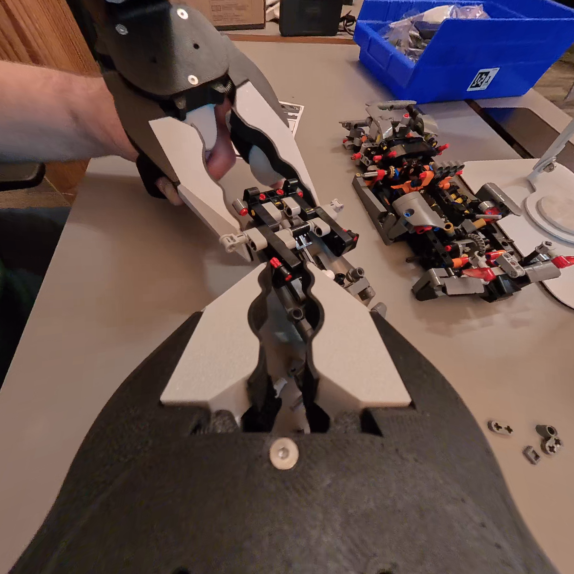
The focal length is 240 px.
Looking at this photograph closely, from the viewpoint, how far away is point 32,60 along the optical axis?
1.317 feet

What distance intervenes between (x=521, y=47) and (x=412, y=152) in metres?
0.331

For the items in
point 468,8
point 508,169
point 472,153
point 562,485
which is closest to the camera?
point 562,485

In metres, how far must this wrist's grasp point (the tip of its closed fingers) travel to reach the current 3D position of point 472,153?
0.373

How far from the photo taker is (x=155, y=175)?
6.84 inches

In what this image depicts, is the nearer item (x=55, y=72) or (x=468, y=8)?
(x=55, y=72)

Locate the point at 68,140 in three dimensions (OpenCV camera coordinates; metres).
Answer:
(-0.194, -0.130, 0.214)

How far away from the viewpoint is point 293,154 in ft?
0.586

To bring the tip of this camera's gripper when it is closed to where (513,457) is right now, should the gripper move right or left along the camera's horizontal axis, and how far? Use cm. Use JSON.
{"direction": "right", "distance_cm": 15.3}

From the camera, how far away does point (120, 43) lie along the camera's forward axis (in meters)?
0.139

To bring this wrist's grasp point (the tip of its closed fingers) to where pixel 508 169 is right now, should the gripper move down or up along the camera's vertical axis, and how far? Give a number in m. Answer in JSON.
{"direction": "up", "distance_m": 0.144}

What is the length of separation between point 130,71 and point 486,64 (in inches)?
20.46

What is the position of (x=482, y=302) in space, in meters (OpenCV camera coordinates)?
(0.182, 0.014, 0.224)

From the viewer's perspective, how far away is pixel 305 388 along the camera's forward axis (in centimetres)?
17.2

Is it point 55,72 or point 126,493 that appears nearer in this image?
point 126,493

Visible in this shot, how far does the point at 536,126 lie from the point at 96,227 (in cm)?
65.7

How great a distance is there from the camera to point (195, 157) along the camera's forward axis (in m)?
0.153

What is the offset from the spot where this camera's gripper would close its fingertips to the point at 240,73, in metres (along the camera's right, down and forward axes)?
(-0.033, -0.135, 0.016)

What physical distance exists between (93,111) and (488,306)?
14.77 inches

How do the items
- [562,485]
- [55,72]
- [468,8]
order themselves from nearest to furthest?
[562,485] → [55,72] → [468,8]

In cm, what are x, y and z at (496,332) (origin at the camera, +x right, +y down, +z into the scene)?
(18.2, 4.0, 21.0)

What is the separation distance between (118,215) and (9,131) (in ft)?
0.313

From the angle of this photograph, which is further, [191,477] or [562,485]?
[562,485]

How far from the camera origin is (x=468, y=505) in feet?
0.141

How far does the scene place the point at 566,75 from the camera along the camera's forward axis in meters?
2.487

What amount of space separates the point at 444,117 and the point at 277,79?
0.948ft

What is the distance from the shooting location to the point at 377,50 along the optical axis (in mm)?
413
